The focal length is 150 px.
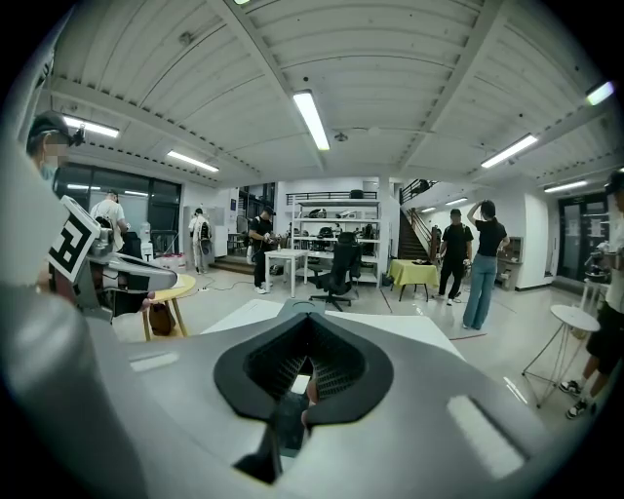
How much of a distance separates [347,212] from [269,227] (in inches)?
66.03

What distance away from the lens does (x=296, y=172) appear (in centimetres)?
386.0

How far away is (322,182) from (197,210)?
14.790ft

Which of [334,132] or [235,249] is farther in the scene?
[235,249]

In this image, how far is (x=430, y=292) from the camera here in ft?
8.12

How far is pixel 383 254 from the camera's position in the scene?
10.477ft

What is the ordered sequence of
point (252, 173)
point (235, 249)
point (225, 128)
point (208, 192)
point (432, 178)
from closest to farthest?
point (225, 128), point (432, 178), point (252, 173), point (208, 192), point (235, 249)

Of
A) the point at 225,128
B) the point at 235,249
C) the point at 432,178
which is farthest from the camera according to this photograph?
the point at 235,249

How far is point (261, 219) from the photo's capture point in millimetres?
2578

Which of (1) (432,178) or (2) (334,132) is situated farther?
(1) (432,178)

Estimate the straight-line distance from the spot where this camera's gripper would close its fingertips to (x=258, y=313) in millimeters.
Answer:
548

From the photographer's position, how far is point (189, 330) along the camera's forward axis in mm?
1313

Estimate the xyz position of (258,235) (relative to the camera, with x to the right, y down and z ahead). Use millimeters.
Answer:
(-928, -150, 2508)

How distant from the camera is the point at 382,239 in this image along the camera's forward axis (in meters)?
3.21

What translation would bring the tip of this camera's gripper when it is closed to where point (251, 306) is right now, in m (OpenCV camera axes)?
(-0.264, 0.228, 0.497)

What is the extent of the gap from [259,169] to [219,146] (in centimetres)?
138.1

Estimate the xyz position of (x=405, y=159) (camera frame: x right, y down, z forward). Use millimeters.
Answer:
(2016, -1823, 2600)

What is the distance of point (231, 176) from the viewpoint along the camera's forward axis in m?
4.17

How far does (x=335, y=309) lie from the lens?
204.8cm

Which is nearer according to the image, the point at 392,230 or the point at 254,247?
the point at 254,247

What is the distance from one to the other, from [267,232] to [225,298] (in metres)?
1.39

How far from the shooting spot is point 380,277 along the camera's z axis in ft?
10.16

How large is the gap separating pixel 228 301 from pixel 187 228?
3005 millimetres

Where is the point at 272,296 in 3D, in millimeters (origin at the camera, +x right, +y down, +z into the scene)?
(-688, 936, 2468)

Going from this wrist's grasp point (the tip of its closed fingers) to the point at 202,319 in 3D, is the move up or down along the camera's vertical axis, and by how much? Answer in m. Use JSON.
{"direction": "down", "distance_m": 0.959}

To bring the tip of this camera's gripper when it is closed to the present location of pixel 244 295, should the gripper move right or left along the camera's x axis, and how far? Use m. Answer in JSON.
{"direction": "left", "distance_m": 1.196}

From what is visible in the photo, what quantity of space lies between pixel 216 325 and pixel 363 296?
255.3 centimetres
